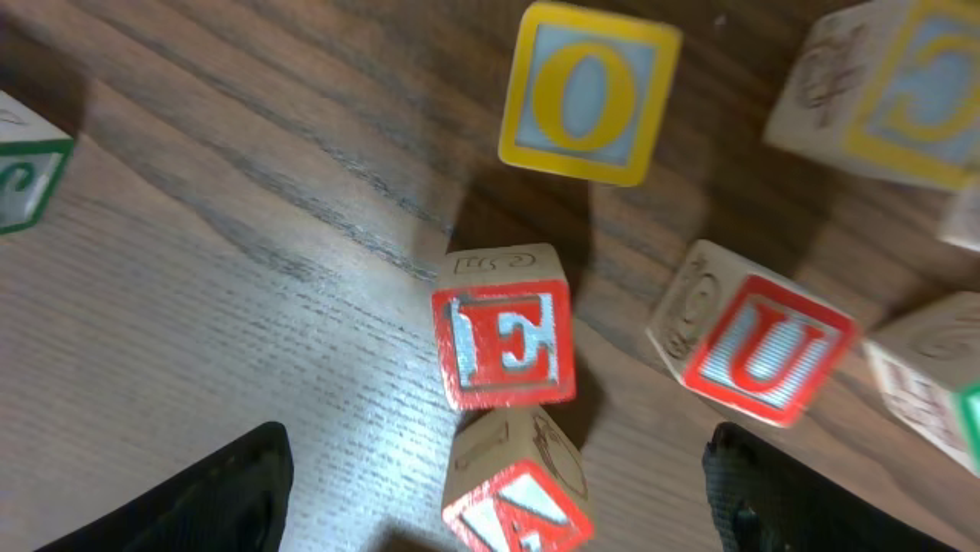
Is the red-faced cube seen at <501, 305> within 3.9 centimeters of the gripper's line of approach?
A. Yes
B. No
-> A
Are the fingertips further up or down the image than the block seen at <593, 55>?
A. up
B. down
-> B
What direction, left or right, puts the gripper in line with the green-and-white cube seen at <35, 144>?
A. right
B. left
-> B
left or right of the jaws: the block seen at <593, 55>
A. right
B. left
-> A
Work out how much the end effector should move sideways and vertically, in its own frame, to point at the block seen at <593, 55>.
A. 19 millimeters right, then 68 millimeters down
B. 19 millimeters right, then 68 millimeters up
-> B
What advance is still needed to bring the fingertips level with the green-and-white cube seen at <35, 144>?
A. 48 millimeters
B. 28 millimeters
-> A
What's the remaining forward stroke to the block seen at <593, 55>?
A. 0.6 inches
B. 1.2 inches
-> B
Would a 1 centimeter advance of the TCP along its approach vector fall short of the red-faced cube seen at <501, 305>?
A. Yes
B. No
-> A
